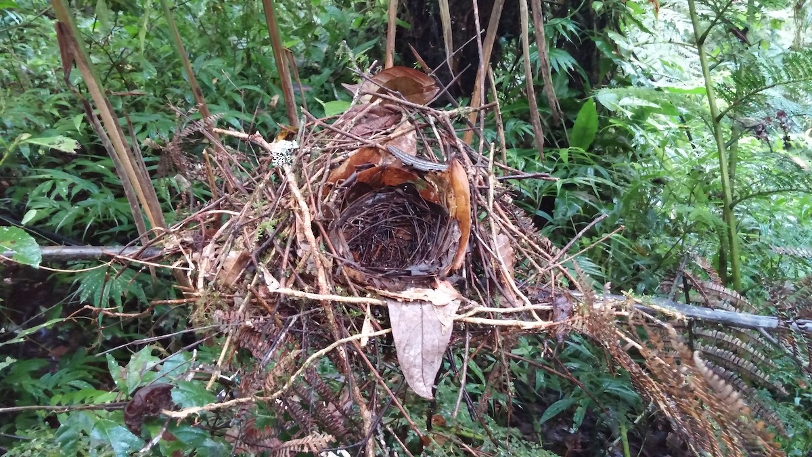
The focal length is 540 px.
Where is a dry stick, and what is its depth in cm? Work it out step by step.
Location: (321, 274)
Opposite edges: (257, 133), (372, 454)
Size in pixels = √((372 - 257)² + (454 - 133)²) = 341 px
Actual size ≈ 30.7 cm
Distance = focal length · actual size / size in pixels = 540 · 30.7 / 341 = 48.6 cm
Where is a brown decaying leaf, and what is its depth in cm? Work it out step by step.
Location: (422, 332)
Opposite edges: (417, 393), (427, 288)
Size in pixels = √((427 - 417)² + (393 - 288)²) = 105 px
Actual size ≈ 8.7 cm
Distance = focal length · actual size / size in pixels = 540 · 8.7 / 105 = 44.7 cm
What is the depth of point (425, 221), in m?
0.61
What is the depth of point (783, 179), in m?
0.72
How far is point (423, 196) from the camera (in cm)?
60.6
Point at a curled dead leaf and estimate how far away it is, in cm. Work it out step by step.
Location: (399, 84)
Opposite edges: (344, 84), (438, 87)
Size in pixels = √((438 - 344)² + (87 - 84)²) = 94 px
Actual size ≈ 10.7 cm
Distance = focal length · actual size / size in pixels = 540 · 10.7 / 94 = 61.5 cm
